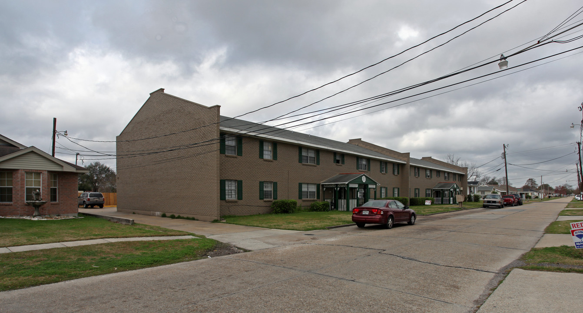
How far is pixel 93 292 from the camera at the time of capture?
19.7 ft

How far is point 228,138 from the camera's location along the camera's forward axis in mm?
21891

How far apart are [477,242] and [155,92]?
2372 centimetres

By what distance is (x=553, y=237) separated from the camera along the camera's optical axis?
518 inches

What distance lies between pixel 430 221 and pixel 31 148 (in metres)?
23.5

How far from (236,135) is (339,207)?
11833 mm

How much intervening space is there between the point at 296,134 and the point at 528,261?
24.3 m

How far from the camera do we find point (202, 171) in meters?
21.5

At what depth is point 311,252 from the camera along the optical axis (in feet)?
32.6

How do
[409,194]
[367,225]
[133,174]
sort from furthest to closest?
[409,194] → [133,174] → [367,225]

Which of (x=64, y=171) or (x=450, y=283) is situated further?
(x=64, y=171)

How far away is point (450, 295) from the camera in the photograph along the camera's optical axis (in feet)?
19.0

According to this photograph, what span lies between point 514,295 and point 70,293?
763 cm

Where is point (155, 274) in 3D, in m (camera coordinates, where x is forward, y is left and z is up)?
(7.40, 2.94, -2.56)

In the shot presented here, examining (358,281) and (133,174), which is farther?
(133,174)

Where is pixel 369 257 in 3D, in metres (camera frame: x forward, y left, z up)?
(8.99, -2.04, -2.66)

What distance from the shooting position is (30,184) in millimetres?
18828

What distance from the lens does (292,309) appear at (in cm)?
499

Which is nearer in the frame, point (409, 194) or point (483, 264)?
point (483, 264)

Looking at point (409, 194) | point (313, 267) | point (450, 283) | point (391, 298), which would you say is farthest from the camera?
point (409, 194)

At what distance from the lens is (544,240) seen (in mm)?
12320

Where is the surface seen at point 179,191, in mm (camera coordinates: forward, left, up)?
(23219, 7607, -2378)

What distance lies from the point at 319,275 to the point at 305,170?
824 inches
